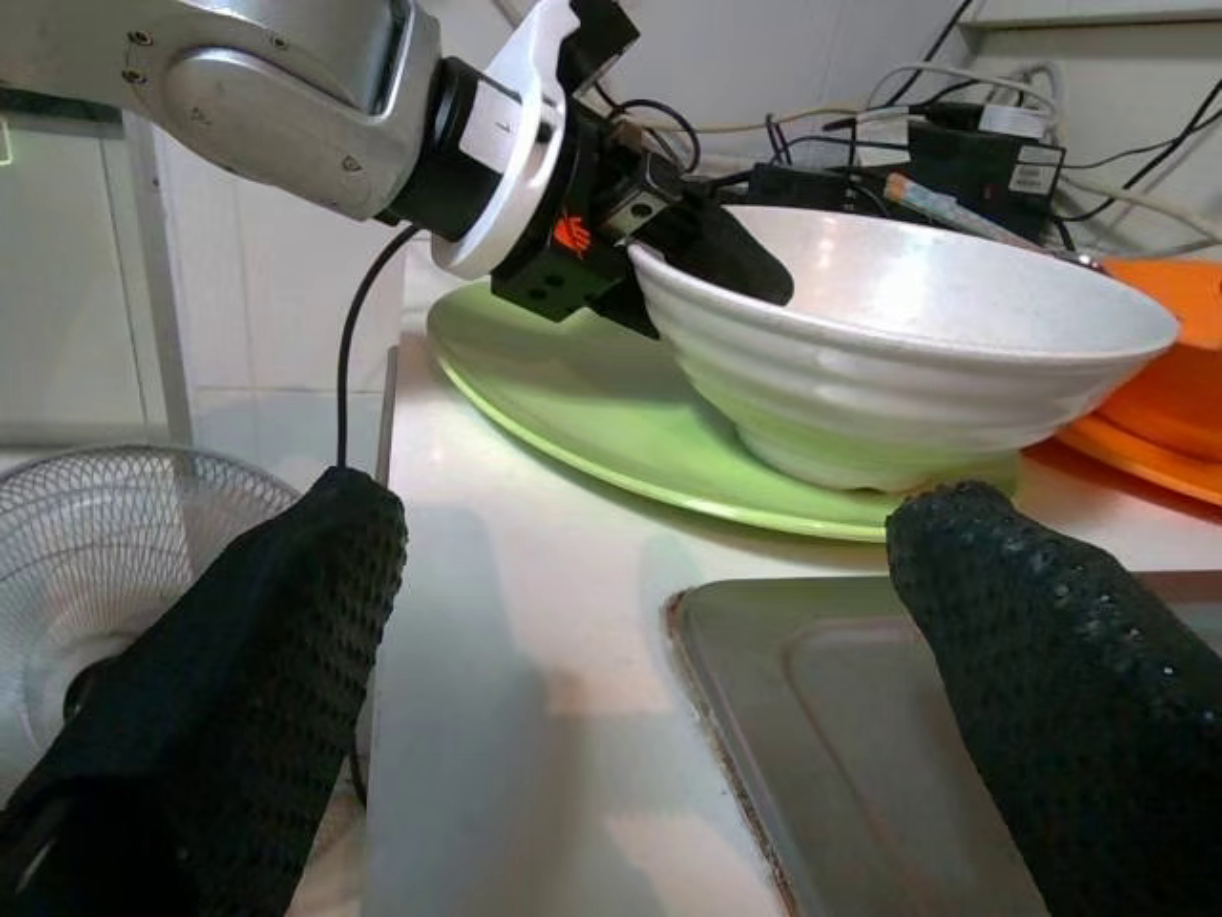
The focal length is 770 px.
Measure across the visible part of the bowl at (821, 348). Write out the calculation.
Actual size ≈ 11.8 cm
Edge pixels: (655, 323), (1108, 391)
Size in pixels = √((1108 - 655)² + (391 - 323)²) = 458 px
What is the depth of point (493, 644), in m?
0.17
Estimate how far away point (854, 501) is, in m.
0.23
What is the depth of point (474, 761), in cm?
14.5
